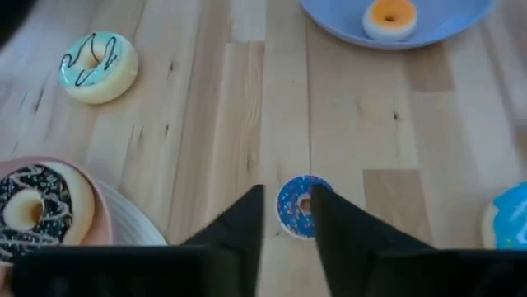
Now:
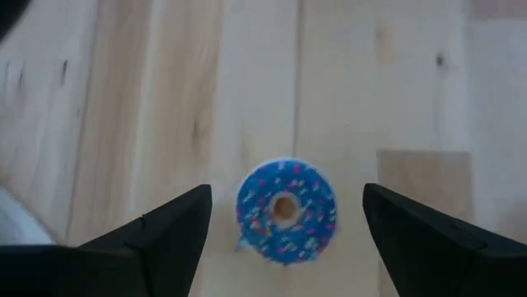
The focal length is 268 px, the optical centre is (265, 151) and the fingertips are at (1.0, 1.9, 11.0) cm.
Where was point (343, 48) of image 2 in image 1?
[337, 112]
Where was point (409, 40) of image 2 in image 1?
[376, 106]
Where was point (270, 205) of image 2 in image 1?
[298, 202]
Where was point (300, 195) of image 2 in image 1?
[315, 194]
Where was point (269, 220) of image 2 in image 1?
[297, 210]
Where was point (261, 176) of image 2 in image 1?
[292, 184]
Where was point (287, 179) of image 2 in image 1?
[307, 185]
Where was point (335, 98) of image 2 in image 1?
[334, 140]
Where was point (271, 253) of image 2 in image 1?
[299, 229]
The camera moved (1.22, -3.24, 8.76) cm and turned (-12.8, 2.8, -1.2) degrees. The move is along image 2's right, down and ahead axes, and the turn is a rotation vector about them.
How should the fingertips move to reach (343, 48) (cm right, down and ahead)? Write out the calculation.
Same point in image 1: (337, 112)
Lens distortion: small
Corrected for the turn = (337, 112) rotated by (12.8, -2.8, 1.2) degrees = (328, 50)
Shift in x = 328 - 343 = -15 px
Pixels from centre = 328 - 265 = 63 px
Depth = (focal length × move right - pixels from centre × move ahead) / shift = (268 × 1.22 - 63 × 8.76) / (-15) = (326.96 - 551.88) / (-15) = -224.92 / (-15) = 15.0 cm
Right of the camera = (x - centre x) × depth / focal length = (343 - 265) × 15.0 / 268 = 4.4 cm
Down from the camera = (y - centre y) × depth / focal length = (48 - 151) × 15.0 / 268 = -5.8 cm
From the fingertips = (right, down, depth) - fingertips = (4.4, -5.8, 15.0) - (1.0, 1.9, 11.0) = (3.4, -7.7, 4.0) cm
Between the fingers? no
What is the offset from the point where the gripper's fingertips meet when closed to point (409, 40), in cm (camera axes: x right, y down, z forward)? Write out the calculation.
Same point in image 1: (376, 106)
Lens distortion: small
Corrected for the turn = (376, 106) rotated by (12.8, -2.8, 1.2) degrees = (369, 45)
Shift in x = 369 - 409 = -40 px
Pixels from centre = 369 - 265 = 104 px
Depth = (focal length × move right - pixels from centre × move ahead) / shift = (268 × 1.22 - 104 × 8.76) / (-40) = (326.96 - 911.04) / (-40) = -584.08 / (-40) = 14.6 cm
Right of the camera ≈ 8.0 cm
Down from the camera ≈ -6.2 cm
From the fingertips = (right, down, depth) - fingertips = (8.0, -6.2, 14.6) - (1.0, 1.9, 11.0) = (7.0, -8.1, 3.6) cm
Between the fingers? no
